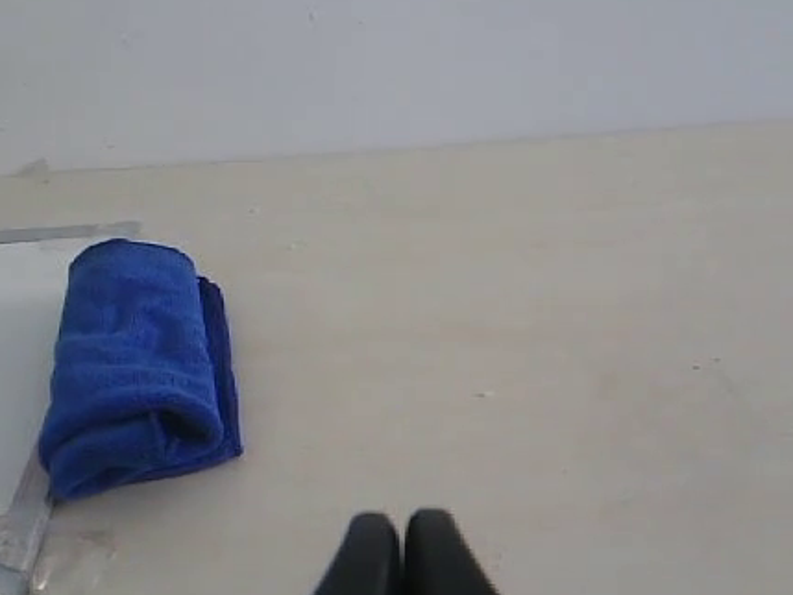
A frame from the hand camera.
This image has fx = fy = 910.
### Before I do anything, I need to know how wide the blue cloth near (x=141, y=390) is. Measure in m.
0.086

### How far does the blue cloth near (x=141, y=390) lie from the point of view of this shot in m?
0.384

